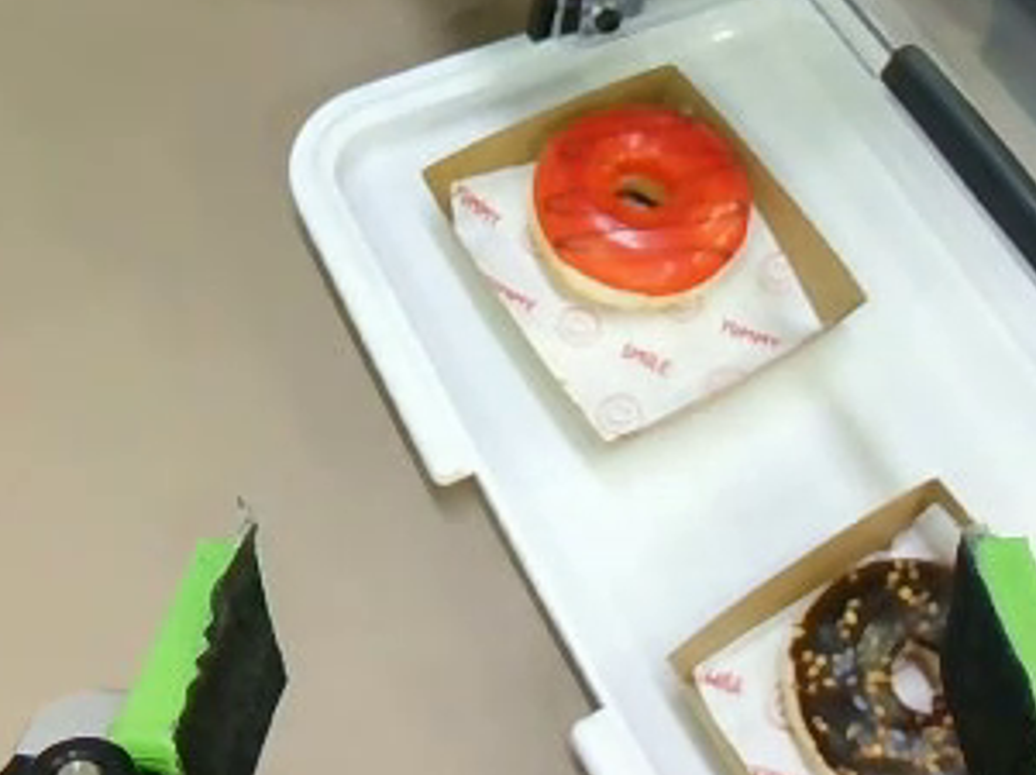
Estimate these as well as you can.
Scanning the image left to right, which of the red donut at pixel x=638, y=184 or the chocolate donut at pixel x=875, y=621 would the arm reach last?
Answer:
the chocolate donut
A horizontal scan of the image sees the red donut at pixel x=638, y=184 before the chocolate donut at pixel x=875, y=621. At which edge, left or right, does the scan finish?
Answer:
right
